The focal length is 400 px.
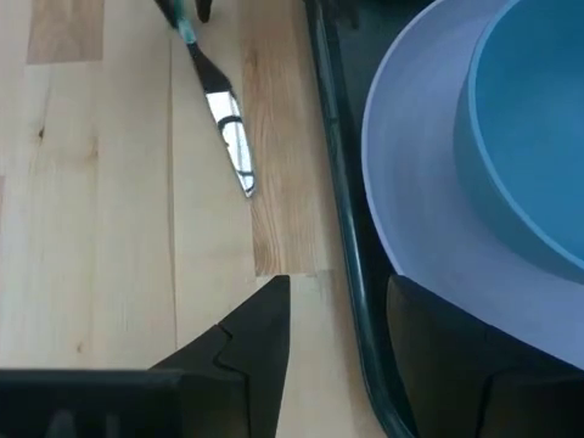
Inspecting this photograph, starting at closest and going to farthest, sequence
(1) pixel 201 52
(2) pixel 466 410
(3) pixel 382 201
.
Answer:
(2) pixel 466 410
(3) pixel 382 201
(1) pixel 201 52

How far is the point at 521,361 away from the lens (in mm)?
60

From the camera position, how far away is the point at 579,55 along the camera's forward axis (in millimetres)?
215

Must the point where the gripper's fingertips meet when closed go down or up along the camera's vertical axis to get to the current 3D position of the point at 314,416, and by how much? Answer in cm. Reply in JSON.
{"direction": "down", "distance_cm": 8.3}

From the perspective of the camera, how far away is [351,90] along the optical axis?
0.828 ft

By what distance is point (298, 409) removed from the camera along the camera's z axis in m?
0.203

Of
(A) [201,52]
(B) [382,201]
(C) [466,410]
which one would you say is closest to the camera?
(C) [466,410]

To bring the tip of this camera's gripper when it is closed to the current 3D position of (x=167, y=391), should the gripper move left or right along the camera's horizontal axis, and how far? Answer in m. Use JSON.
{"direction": "left", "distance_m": 0.024}

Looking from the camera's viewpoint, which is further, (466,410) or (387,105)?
(387,105)

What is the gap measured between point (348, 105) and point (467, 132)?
97mm

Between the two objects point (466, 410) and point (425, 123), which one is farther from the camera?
point (425, 123)

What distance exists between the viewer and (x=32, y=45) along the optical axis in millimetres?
257

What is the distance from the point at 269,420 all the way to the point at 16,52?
0.288 meters

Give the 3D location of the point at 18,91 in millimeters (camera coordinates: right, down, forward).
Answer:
(-169, -79, 247)

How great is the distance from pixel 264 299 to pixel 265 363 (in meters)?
0.020

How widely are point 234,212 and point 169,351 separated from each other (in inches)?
3.25

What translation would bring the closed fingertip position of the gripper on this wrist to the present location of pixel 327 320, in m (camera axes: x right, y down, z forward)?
(0.007, 0.036, 0.107)

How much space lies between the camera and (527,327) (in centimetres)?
20.8

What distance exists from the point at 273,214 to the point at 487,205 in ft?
0.374

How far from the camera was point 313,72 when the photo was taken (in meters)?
0.259

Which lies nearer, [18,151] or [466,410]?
[466,410]

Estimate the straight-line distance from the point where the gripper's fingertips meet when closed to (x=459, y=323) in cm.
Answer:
3.9

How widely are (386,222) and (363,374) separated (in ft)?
0.262

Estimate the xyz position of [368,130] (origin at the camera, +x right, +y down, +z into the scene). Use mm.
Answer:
(40, -47, 209)

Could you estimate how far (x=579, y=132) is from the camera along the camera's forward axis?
23.1 centimetres

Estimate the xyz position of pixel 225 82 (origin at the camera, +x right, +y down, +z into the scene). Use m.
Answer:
(-0.042, -0.088, 0.255)

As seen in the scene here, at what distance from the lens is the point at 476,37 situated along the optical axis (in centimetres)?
24.6
